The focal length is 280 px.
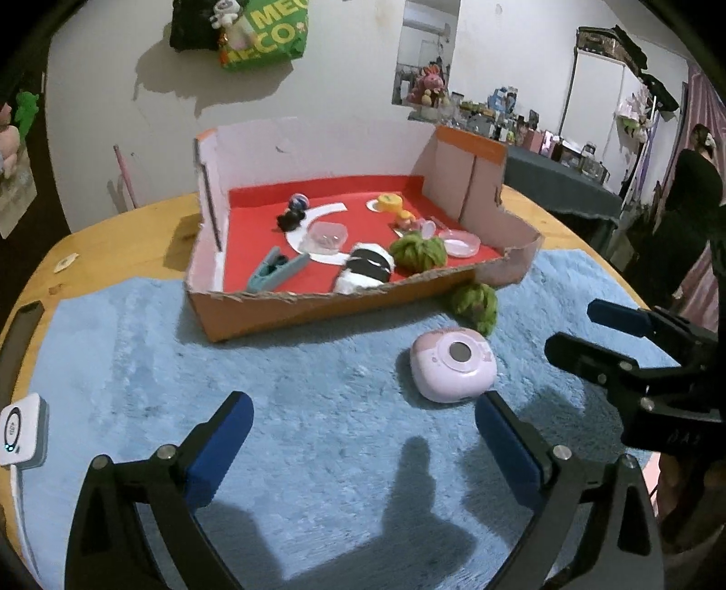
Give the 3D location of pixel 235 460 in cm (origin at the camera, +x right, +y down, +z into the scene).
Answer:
(-6.4, 7.5, 11.4)

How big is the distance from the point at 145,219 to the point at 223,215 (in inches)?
6.56

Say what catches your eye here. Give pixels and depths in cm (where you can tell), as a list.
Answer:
- dark phone [20,327]
- teal clip [272,269]: 19.2 cm
- green fuzzy ball [474,304]: 18.0 cm
- black-and-white roll [365,269]: 17.3 cm
- cardboard box [282,309]: 14.1 cm
- small white gadget [20,430]

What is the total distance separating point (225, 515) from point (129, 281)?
0.21m

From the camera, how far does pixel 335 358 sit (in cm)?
16.2

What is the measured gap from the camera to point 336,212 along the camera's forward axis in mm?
295

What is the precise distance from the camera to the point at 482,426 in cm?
9.8

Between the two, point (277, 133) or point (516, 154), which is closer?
point (277, 133)

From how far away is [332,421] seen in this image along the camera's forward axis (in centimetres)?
13.6

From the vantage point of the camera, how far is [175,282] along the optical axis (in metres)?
0.20

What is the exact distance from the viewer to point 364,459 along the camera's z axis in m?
0.12

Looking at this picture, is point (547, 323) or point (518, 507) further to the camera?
point (547, 323)

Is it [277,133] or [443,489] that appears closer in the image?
[443,489]

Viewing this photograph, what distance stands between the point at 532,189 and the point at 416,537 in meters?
1.01

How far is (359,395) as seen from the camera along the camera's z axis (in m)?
0.15

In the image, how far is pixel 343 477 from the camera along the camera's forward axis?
116 mm

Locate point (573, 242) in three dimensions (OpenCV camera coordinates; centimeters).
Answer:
(35.0, -11.4, 35.4)

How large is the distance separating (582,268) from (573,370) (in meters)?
0.27
